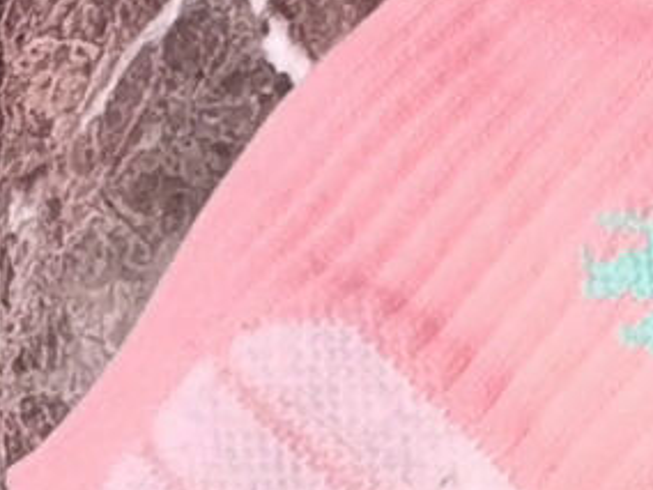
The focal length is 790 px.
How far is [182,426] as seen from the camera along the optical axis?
0.10 m

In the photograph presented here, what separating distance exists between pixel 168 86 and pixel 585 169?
75mm

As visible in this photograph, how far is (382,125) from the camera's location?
0.11 m

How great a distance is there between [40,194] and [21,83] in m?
0.03

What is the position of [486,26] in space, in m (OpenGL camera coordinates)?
(0.024, 0.033, -0.113)

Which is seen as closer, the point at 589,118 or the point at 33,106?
the point at 589,118

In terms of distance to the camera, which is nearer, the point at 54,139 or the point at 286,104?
the point at 286,104

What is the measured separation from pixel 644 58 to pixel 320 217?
0.05 meters

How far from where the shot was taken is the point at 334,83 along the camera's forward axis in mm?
116

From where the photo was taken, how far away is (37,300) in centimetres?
13.3

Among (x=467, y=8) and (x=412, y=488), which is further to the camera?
(x=467, y=8)

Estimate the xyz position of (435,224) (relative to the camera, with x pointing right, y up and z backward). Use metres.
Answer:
(0.014, 0.003, -0.103)

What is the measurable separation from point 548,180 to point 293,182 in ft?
0.12

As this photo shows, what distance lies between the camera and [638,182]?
0.10m

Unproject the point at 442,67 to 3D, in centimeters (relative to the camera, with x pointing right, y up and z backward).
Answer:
(1.7, 2.6, -11.2)

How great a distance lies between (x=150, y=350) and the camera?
112 mm

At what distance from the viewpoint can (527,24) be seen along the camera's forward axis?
0.11m

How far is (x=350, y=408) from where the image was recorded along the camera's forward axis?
0.10 meters

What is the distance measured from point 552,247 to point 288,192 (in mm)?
37

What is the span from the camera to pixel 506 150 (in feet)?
0.34

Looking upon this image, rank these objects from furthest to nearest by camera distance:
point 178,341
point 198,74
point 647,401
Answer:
point 198,74 → point 178,341 → point 647,401

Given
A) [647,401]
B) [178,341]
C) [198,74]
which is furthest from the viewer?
[198,74]

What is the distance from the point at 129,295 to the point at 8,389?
0.096ft
